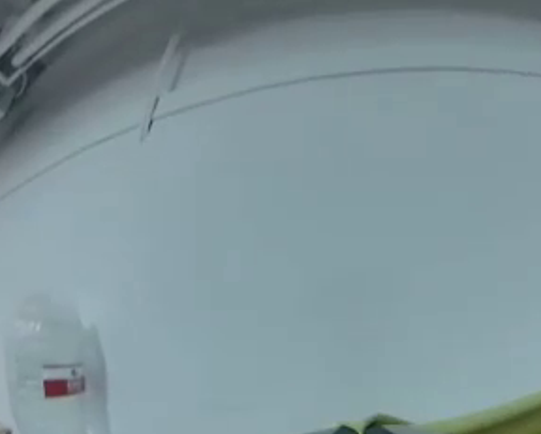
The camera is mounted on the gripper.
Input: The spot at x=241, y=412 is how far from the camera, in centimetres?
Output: 61.9
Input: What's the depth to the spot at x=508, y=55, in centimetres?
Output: 74.3
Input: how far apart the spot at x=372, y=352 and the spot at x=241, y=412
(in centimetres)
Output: 37.4
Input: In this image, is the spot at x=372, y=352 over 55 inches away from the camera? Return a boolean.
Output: false
